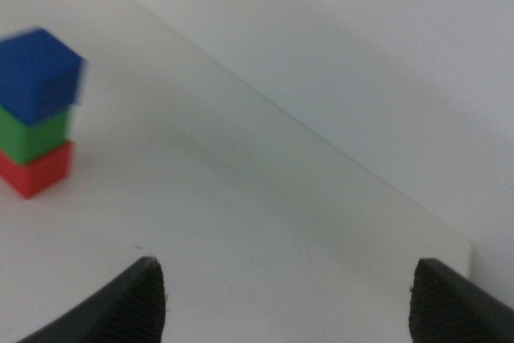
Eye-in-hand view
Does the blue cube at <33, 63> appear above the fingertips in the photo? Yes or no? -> Yes.
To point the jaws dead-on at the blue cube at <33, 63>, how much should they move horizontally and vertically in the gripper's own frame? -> The horizontal and vertical correction to target the blue cube at <33, 63> is 18.5 centimeters to the left and 3.7 centimeters up.
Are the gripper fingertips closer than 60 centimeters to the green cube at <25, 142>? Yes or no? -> Yes
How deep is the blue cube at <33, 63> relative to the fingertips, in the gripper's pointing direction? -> Only counting the approach direction, the blue cube at <33, 63> is forward of the fingertip plane by 23.5 centimeters.
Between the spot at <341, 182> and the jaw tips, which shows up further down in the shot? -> In the shot, the jaw tips appear further down.
